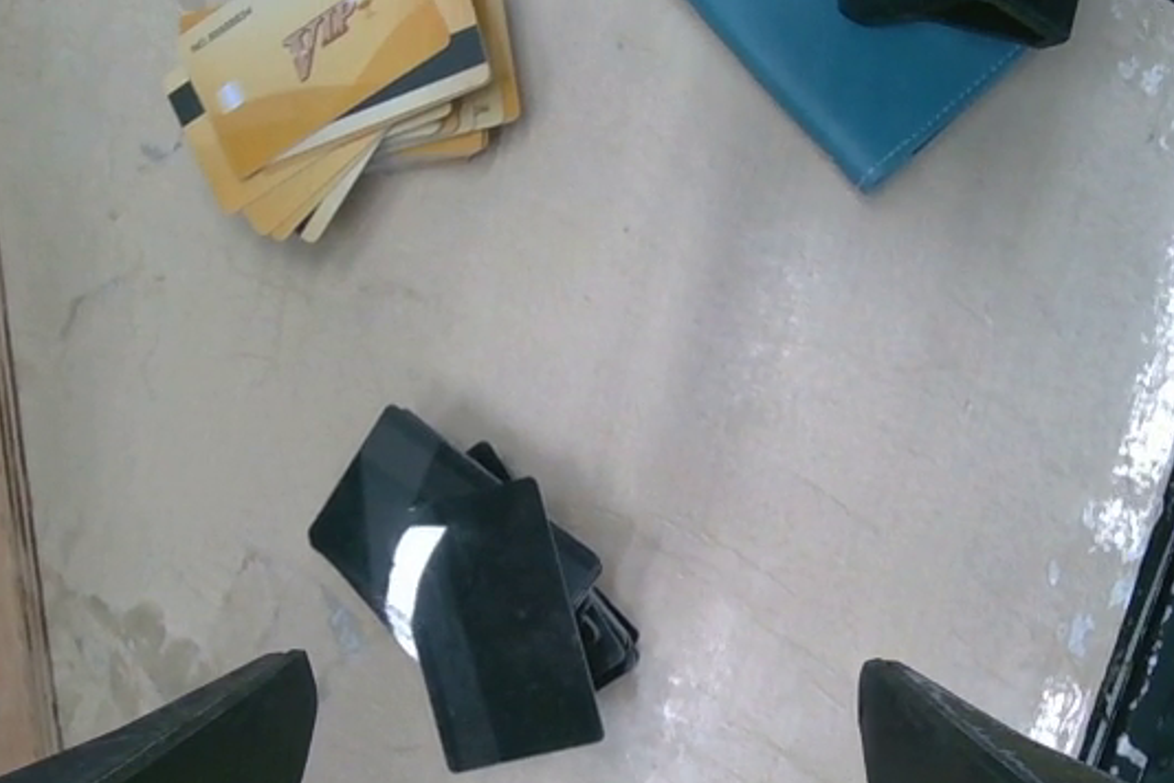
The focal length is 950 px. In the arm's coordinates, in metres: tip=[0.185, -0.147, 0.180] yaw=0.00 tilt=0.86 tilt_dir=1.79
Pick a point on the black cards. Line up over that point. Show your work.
Black cards: pixel (489, 594)
Going straight down, the gripper lands at: (729, 593)
Offset right in the image ≈ -0.071 m
Offset up in the image ≈ 0.001 m
Image right, in the arm's axes = (cos(yaw), sin(yaw)) = (cos(0.00), sin(0.00)) = (1.000, 0.000)
Image up, in the arm's axes = (-sin(yaw), cos(yaw)) = (0.000, 1.000)
Move = offset right * image right + offset up * image up = -0.071 * (1.000, 0.000) + 0.001 * (0.000, 1.000) = (-0.071, 0.001) m
Goal = tip + move = (0.185, -0.147) + (-0.071, 0.001) = (0.114, -0.146) m
Distance to move = sqrt((-0.071)^2 + 0.001^2) = 0.071 m
Lined up to begin with (within 0.02 m)? 0.071 >= 0.02, so no
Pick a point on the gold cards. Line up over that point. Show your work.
Gold cards: pixel (346, 80)
Going straight down, the gripper lands at: (729, 593)
Offset right in the image ≈ -0.121 m
Offset up in the image ≈ 0.166 m
Image right, in the arm's axes = (cos(yaw), sin(yaw)) = (cos(0.00), sin(0.00)) = (1.000, 0.000)
Image up, in the arm's axes = (-sin(yaw), cos(yaw)) = (0.000, 1.000)
Move = offset right * image right + offset up * image up = -0.121 * (1.000, 0.000) + 0.166 * (0.000, 1.000) = (-0.121, 0.166) m
Goal = tip + move = (0.185, -0.147) + (-0.121, 0.166) = (0.064, 0.019) m
Distance to move = sqrt((-0.121)^2 + 0.166^2) = 0.205 m
Lined up to begin with (within 0.02 m)? 0.205 >= 0.02, so no
